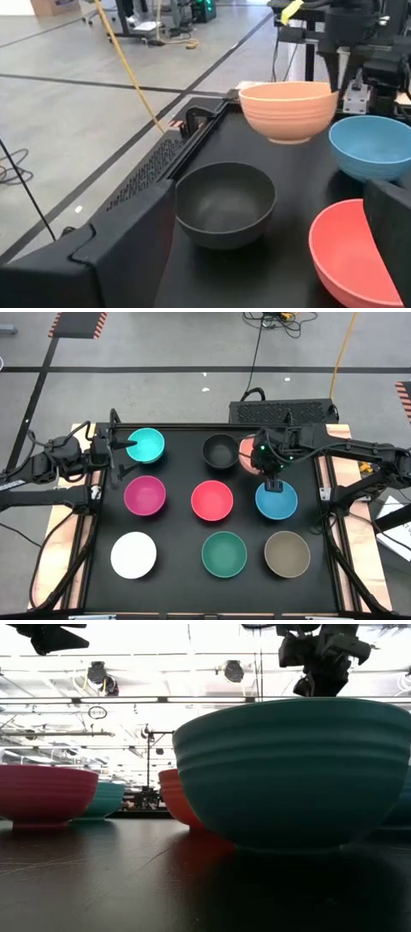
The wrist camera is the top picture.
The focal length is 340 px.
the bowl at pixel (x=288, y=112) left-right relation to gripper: right
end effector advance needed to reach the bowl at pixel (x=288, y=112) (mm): 330
